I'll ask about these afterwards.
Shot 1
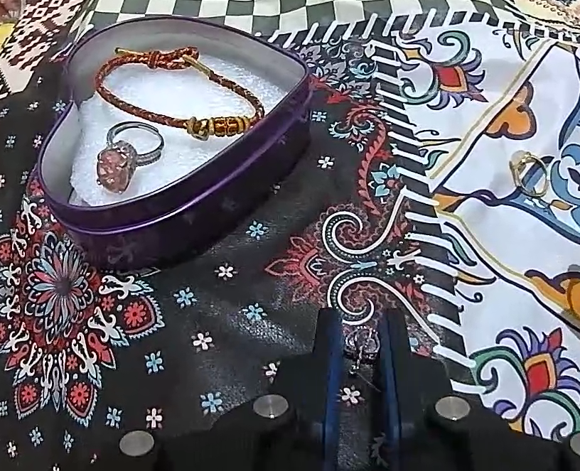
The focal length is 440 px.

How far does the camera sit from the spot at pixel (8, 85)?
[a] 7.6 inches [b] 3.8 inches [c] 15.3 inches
a
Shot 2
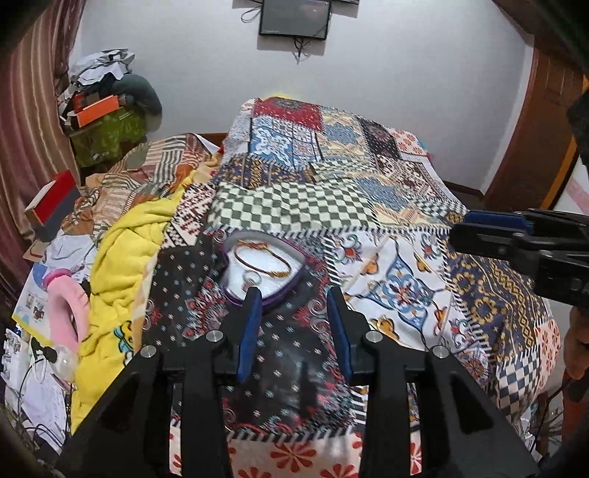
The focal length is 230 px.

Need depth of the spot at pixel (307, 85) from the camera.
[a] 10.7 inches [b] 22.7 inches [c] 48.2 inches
c
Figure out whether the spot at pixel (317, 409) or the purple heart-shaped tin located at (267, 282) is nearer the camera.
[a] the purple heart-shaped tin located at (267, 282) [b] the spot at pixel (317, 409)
b
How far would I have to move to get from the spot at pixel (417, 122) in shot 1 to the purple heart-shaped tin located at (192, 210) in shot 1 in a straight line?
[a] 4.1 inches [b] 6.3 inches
a
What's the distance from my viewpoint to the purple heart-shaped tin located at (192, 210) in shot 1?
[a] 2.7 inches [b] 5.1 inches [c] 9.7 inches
b
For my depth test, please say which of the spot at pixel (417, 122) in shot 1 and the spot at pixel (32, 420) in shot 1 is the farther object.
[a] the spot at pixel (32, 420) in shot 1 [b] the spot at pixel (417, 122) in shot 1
b
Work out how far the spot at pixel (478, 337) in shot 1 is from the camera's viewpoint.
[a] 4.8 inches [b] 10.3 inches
a
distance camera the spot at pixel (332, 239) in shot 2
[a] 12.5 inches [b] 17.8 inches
a
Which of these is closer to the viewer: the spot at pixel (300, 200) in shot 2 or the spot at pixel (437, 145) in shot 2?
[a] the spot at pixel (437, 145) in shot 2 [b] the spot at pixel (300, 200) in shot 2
b
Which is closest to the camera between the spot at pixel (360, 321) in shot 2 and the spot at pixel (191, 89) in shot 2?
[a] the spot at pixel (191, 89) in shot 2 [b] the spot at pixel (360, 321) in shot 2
b
